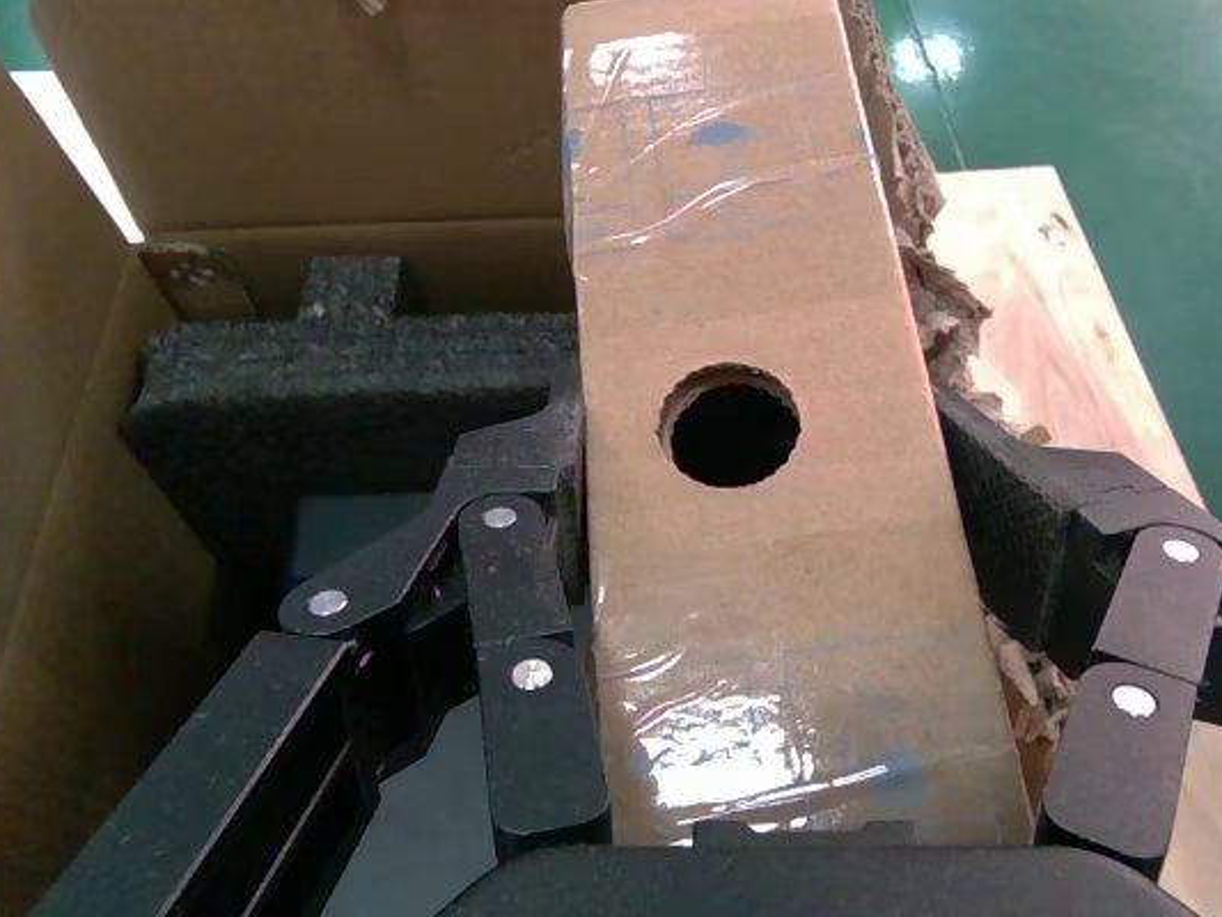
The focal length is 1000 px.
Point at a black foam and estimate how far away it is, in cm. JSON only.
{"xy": [315, 406], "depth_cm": 41.9}
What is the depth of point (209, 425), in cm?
42.3
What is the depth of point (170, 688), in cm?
44.9
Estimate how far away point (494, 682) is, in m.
0.091
